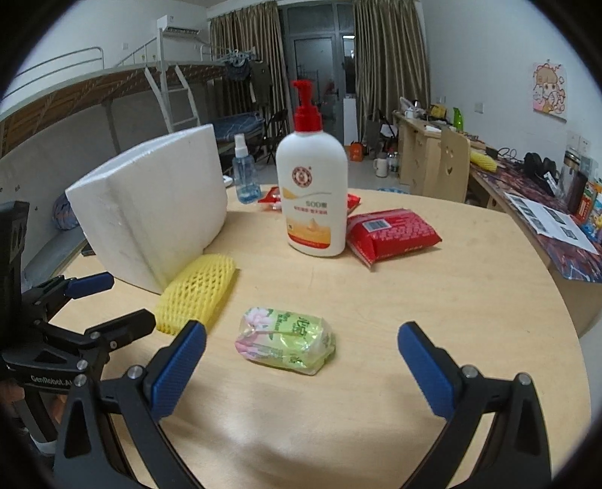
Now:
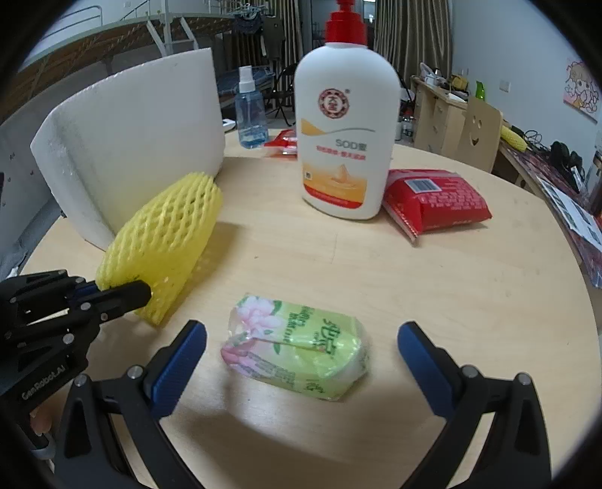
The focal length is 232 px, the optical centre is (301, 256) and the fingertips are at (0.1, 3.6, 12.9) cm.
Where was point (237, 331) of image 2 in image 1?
[245, 331]
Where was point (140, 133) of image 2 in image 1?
[168, 197]
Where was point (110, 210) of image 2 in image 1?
[151, 254]
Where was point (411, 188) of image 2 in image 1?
[366, 229]
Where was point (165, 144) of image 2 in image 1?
[185, 205]
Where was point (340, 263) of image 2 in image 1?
[316, 288]
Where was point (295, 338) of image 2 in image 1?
[281, 328]
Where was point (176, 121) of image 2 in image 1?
[192, 187]
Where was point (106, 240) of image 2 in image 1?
[141, 277]
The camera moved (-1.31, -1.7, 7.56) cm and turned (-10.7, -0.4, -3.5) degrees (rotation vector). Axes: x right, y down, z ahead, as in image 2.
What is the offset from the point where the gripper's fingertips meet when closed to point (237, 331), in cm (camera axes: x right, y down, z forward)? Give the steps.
Same point in image 1: (245, 331)
Lens distortion: small
Corrected for the turn = (245, 331) rotated by (10.7, 0.4, 3.5) degrees = (246, 282)
Parallax in y = 282 − 331 = -49 px
Pixels from centre = 282 − 256 = 26 px
Depth = (focal length × move down − pixels from centre × move ahead) ÷ parallax = (232 × (-1.7) − 26 × 7.56) ÷ (-49) = (-394.4 − 196.56) ÷ (-49) = -590.96 ÷ (-49) = 12.1 cm
Right of the camera ≈ -3.6 cm
Down from the camera ≈ 4.2 cm
Offset = (right, down, depth) − fingertips = (-3.6, 4.2, 12.1) − (0.1, 3.6, 12.9) = (-3.7, 0.6, -0.8) cm
If I closed now, would that point be between the fingertips? maybe
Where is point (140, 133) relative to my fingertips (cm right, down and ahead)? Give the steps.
Same point in image 1: (168, 197)
Lens distortion: too large to triangulate
Depth by eye ≈ 13.0 cm
Right of the camera ≈ -12.8 cm
Down from the camera ≈ -9.8 cm
Offset = (right, down, depth) − fingertips = (-12.8, -9.8, 13.0) − (0.1, 3.6, 12.9) = (-12.9, -13.4, 0.1) cm
If I closed now, would that point be between the fingertips? no
